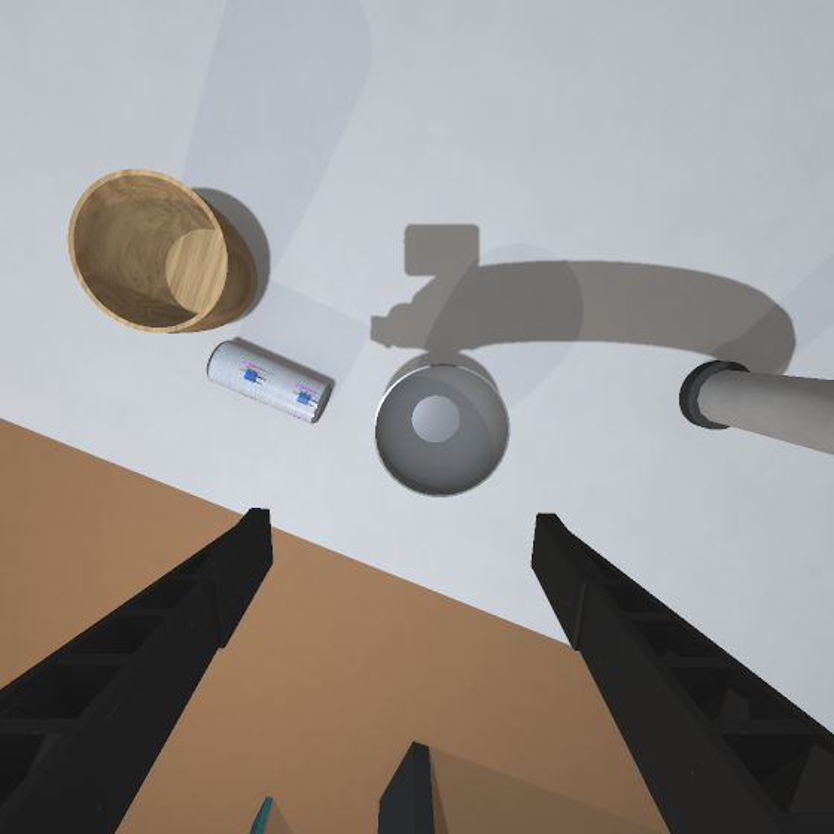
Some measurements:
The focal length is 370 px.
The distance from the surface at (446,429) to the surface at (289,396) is 7.8 inches.
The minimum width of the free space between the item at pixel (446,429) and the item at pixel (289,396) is 2.6 inches.
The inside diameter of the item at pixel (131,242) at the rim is 5.0 inches.
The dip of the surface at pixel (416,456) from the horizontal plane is 48 degrees.
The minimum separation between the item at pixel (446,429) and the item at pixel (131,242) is 7.0 inches.
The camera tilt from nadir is 12 degrees.
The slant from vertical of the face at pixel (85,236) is 0 degrees.
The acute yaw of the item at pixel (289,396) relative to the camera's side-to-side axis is 25 degrees.
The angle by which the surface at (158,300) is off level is 78 degrees.
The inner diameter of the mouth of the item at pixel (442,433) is 5.8 inches.
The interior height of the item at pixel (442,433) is 3.0 inches.
